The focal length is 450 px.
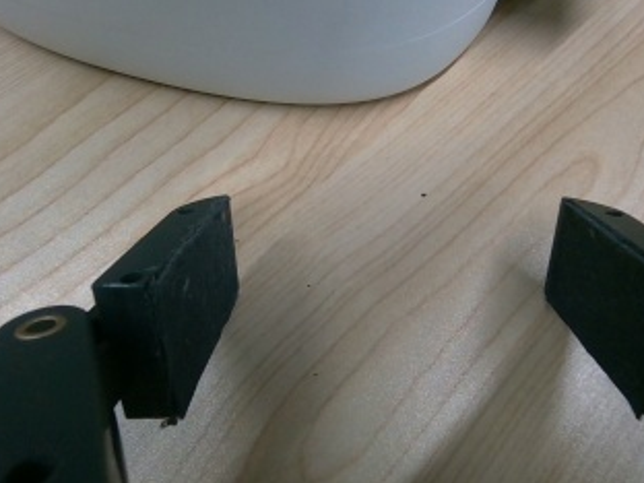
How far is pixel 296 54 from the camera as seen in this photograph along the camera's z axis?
0.110 metres

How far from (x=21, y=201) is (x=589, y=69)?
162 mm

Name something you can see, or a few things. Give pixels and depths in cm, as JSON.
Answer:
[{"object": "white pedal bin", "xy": [234, 44], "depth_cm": 11.0}]

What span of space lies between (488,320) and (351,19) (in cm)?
7.5

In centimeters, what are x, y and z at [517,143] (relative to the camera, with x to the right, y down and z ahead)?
(5.3, -2.7, 11.8)

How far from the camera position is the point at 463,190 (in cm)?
11.3

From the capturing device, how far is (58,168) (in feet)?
0.409

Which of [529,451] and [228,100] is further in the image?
[228,100]

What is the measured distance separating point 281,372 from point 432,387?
3.2cm

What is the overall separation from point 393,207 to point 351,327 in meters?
0.032

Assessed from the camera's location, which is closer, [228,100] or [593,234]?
[593,234]

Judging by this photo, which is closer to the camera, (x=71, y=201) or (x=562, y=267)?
(x=562, y=267)

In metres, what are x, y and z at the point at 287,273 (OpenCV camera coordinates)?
(-0.008, 0.008, 0.107)

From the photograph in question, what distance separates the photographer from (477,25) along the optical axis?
0.391 ft

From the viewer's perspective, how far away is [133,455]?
9.3cm

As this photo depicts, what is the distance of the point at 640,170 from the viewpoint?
111mm

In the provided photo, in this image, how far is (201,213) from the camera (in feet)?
0.280

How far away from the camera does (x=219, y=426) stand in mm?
94
